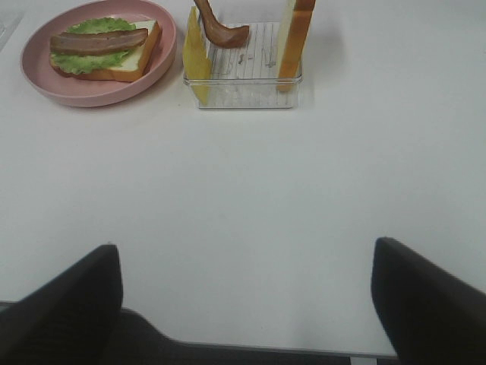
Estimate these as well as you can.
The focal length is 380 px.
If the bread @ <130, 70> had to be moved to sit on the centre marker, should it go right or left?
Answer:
right
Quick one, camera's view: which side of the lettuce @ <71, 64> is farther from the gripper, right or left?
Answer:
left
